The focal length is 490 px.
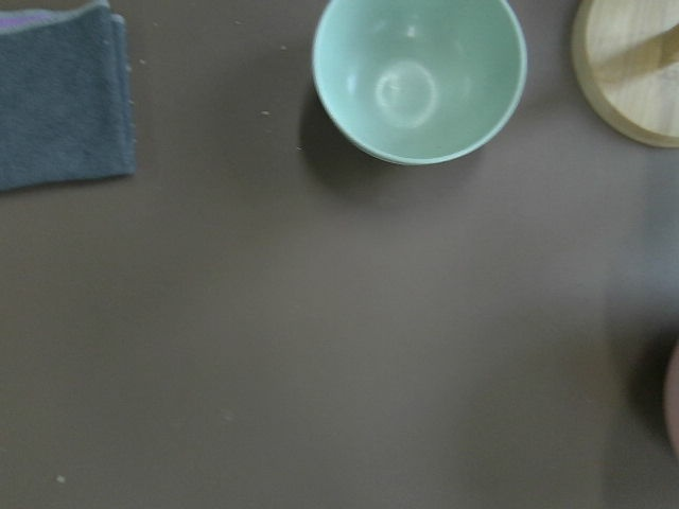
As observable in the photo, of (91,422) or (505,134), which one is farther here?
(505,134)

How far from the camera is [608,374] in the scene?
1.193ft

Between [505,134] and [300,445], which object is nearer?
[300,445]

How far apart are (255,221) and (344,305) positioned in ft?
0.292

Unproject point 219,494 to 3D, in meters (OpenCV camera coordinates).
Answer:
(-0.084, 0.167, 0.339)

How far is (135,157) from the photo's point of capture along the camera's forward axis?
35.2cm

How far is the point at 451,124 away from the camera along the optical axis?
334mm

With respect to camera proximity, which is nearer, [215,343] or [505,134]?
[215,343]

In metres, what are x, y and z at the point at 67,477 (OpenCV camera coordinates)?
(-0.185, 0.152, 0.331)

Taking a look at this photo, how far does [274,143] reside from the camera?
358 mm

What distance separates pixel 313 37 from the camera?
36.6 cm

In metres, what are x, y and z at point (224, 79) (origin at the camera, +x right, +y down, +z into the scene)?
(-0.085, -0.127, 0.359)

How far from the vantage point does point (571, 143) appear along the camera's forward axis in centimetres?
37.2

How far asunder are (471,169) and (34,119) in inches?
12.34

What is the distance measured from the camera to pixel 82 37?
344mm

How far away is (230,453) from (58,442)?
0.379 ft

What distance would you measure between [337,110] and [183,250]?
0.480ft

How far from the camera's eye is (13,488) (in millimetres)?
328

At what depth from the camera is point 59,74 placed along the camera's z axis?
34.5 centimetres

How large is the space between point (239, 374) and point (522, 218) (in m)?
0.237

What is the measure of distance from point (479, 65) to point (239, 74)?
17.0 centimetres
